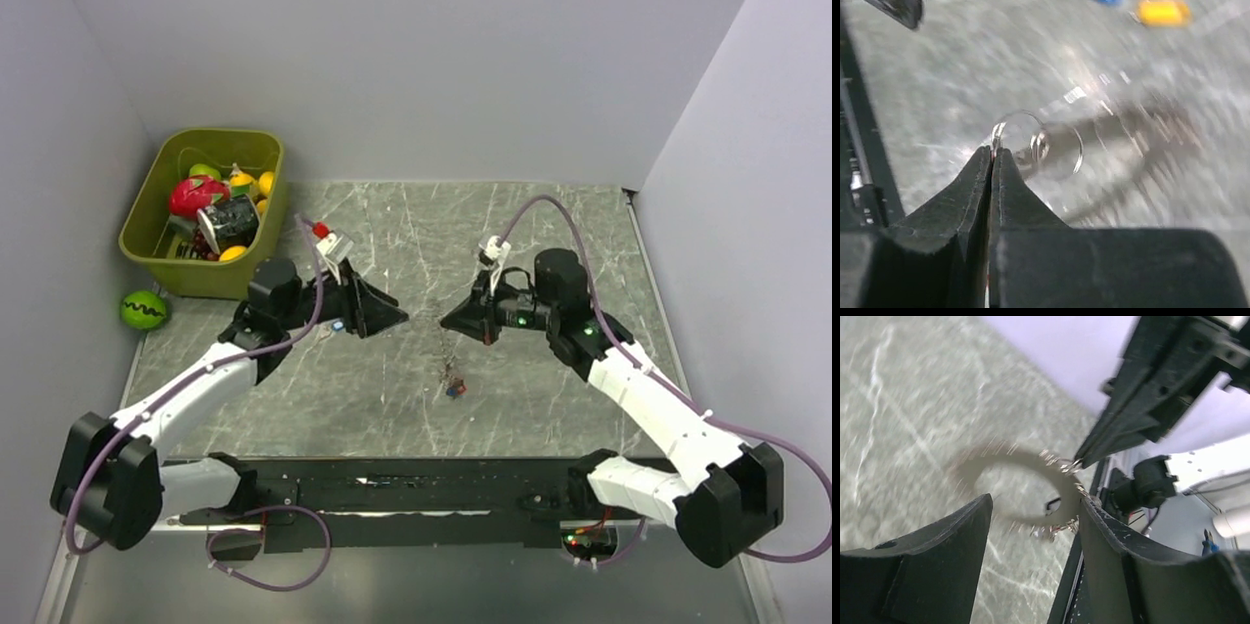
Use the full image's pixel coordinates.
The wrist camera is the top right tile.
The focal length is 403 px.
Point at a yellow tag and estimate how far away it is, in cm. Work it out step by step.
Pixel: (1161, 12)
Opposite edges: (1137, 12), (1190, 12)
Apparent span = 1190 - 1137 = 53 px
Actual span ≈ 5.0 cm
Depth = focal length * actual span / apparent span = 403 * 5.0 / 53 = 38.0 cm
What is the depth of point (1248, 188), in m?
0.322
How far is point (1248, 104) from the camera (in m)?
0.345
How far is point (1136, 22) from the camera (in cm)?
40.4
